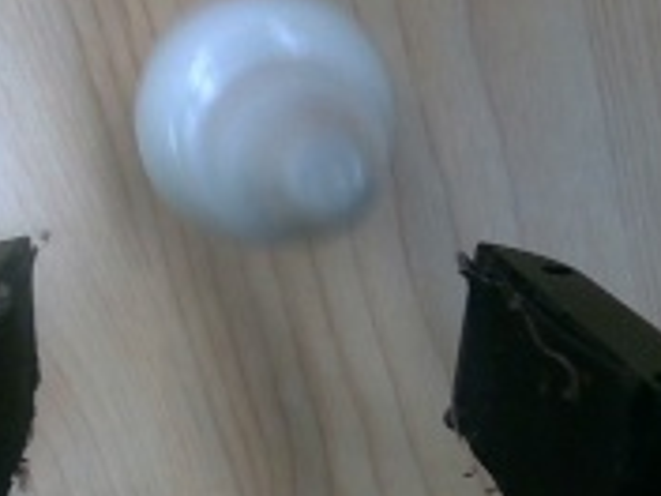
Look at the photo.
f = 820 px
<question>How far do you reckon the spot at pixel (501, 186) is from the small white bottle at pixel (268, 110)?
[A] 1.2 cm [B] 0.6 cm [C] 4.8 cm [D] 2.4 cm</question>
<answer>[C]</answer>
<question>how far away is the spot at pixel (245, 212) from the spot at pixel (148, 137)
[A] 2.2 cm [B] 9.0 cm [C] 4.4 cm</question>
<answer>[A]</answer>
<question>How do the small white bottle at pixel (268, 110) and the spot at pixel (501, 186) compare, which is closer to the camera?
[A] the spot at pixel (501, 186) [B] the small white bottle at pixel (268, 110)</question>
<answer>[B]</answer>
<question>Can you measure the spot at pixel (73, 366) to the spot at pixel (486, 385)?
[A] 17.5 cm [B] 12.1 cm [C] 8.4 cm</question>
<answer>[C]</answer>
<question>What is the distance between the camera and the spot at pixel (73, 366)?
[A] 15.1 cm [B] 7.9 cm</question>
<answer>[A]</answer>
